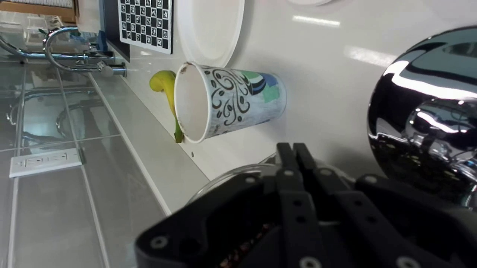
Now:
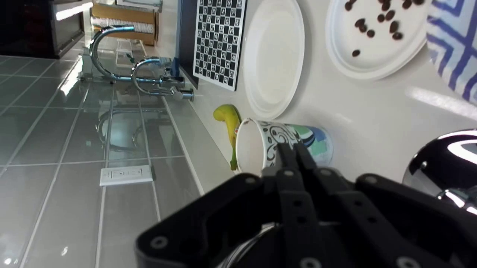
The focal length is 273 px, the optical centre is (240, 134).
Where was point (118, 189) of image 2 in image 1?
[36, 178]
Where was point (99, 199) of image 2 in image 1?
[9, 192]
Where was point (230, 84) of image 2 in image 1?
[165, 46]
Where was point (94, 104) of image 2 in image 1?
[2, 89]
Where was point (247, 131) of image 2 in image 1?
[185, 81]
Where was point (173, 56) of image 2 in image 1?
[98, 30]
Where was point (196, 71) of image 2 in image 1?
[124, 36]
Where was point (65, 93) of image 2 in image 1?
out of view
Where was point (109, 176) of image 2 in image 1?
[22, 165]
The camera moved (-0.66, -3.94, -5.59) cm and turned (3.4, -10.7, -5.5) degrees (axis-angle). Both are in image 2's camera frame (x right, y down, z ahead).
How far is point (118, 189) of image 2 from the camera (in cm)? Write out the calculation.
Same point in image 1: (36, 178)
Lens distortion: small
With the camera's turn undone = (36, 178) rotated by (-3.4, 10.7, 5.5) degrees = (102, 173)
Parallax in x = 102 − 118 = -16 px
Pixels from centre = 102 − 240 = -138 px
Depth = (focal length × move right − pixels from centre × move ahead) ÷ parallax = (273 × (-0.66) − (-138) × (-5.59)) ÷ (-16) = (-180.18 − 771.42) ÷ (-16) = -951.6 ÷ (-16) = 59.5 cm
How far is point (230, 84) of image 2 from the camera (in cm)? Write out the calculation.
Same point in image 1: (165, 46)
Lens distortion: small
With the camera's turn undone = (165, 46) rotated by (-3.4, 10.7, 5.5) degrees = (226, 62)
Parallax in y = 62 − 84 = -22 px
Pixels from centre = 62 − 134 = -72 px
Depth = (focal length × move down − pixels from centre × move ahead) ÷ parallax = (273 × (-3.94) − (-72) × (-5.59)) ÷ (-22) = (-1075.62 − 402.48) ÷ (-22) = -1478.1 ÷ (-22) = 67.2 cm
